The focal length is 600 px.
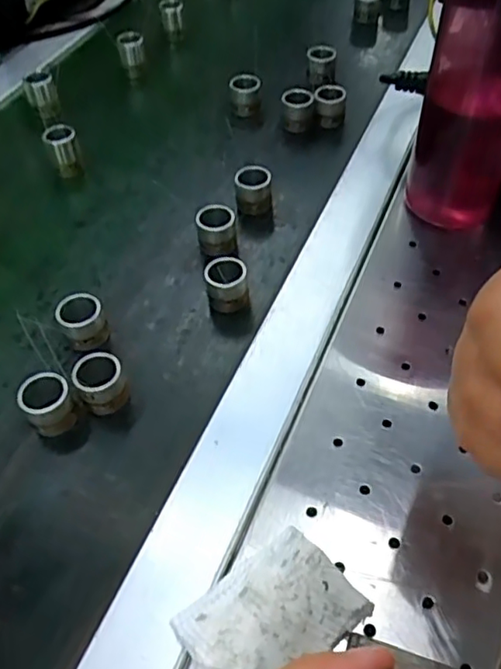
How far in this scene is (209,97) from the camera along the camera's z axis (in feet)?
1.73

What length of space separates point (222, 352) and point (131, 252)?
0.10 metres

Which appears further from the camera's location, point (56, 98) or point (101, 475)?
point (56, 98)

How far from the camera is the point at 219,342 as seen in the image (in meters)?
0.35

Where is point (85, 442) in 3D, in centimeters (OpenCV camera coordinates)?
(-8.5, 5.6, 31.1)

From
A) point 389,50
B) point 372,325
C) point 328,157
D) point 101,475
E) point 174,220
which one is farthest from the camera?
point 389,50

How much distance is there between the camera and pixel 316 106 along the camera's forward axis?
0.48 m

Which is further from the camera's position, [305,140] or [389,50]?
[389,50]

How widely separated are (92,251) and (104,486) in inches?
6.61

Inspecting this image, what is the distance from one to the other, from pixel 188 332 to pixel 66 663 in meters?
0.18

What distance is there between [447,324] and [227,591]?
0.633 ft

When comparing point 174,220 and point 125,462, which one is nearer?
point 125,462

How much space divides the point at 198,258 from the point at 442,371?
16.8 cm

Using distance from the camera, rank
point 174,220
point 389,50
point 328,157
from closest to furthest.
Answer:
point 174,220, point 328,157, point 389,50

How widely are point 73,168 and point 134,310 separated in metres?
0.15

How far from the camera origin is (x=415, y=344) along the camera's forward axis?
1.089 feet

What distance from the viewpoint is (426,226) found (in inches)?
15.38

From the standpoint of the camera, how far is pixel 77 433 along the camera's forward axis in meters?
0.31

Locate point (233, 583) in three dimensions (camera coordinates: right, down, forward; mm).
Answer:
(-7, 104, 246)

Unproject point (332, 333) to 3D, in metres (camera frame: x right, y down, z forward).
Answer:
(0.047, 0.000, 0.337)

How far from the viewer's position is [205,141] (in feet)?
1.60

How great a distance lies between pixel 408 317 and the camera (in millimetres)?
347

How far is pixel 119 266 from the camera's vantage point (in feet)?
1.28
